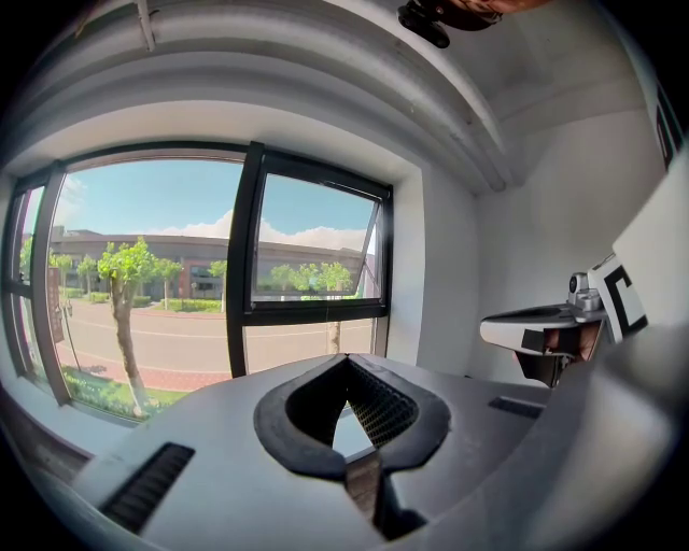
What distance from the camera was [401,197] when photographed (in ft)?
3.227

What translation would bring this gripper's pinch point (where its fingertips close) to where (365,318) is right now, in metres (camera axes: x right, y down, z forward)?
(0.118, 0.208, 0.874)

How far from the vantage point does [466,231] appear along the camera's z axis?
1.150 metres

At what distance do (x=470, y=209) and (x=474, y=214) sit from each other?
8.2 centimetres

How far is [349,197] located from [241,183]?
66.1 cm

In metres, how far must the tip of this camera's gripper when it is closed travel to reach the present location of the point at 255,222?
0.802

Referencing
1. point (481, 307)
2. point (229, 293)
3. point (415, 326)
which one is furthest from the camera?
point (481, 307)

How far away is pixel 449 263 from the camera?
3.179 ft

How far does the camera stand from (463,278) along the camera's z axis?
1.092 meters

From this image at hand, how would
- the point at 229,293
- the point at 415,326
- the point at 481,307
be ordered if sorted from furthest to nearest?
the point at 481,307 → the point at 415,326 → the point at 229,293

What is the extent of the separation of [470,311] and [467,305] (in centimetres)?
12.1

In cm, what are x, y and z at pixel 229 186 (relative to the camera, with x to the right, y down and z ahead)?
(-59.4, -46.1, 67.3)

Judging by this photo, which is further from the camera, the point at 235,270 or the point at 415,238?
the point at 415,238

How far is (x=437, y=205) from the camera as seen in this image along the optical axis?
36.16 inches

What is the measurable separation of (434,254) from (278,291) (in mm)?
901

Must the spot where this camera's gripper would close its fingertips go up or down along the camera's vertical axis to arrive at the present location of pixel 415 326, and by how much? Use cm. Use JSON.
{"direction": "down", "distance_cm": 23.6}

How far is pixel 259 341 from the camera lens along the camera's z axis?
77.3 centimetres

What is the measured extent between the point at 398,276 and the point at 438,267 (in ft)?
0.816

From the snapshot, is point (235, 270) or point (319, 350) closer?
point (235, 270)

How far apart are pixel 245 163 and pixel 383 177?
825 mm

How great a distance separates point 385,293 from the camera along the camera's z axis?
3.442 feet

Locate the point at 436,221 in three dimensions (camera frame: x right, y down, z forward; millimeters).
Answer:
(559, -336, 892)

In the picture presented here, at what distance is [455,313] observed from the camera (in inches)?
40.80

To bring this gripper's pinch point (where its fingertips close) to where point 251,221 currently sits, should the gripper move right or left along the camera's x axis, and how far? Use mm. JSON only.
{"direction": "left", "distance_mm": 453}

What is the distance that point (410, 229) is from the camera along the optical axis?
0.919 metres

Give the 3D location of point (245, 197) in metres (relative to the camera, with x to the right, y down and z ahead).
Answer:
(-0.461, -0.365, 0.645)
